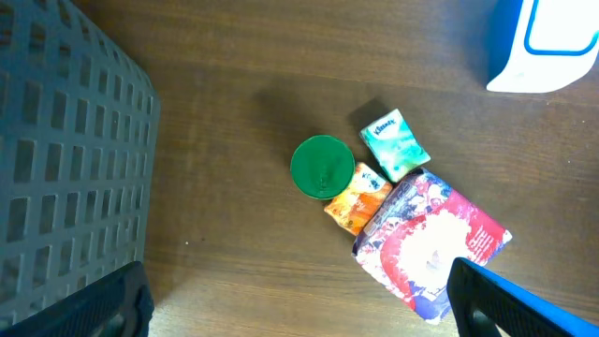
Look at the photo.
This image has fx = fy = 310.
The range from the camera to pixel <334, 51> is 39.6 cm.
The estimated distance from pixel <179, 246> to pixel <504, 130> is 44.6 cm.
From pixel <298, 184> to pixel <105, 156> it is 18.5 cm.
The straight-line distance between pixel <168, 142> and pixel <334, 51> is 24.9 cm.
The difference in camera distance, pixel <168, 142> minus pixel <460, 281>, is 31.0 cm.
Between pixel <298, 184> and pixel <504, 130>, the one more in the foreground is pixel <298, 184>.
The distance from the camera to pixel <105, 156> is 28.3 cm.
